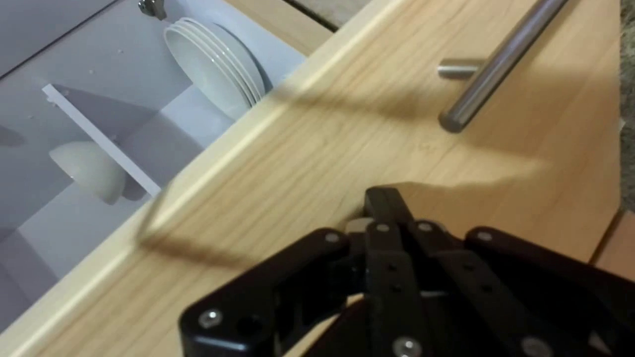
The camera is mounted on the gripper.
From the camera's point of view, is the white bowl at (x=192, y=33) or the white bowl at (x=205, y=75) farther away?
the white bowl at (x=205, y=75)
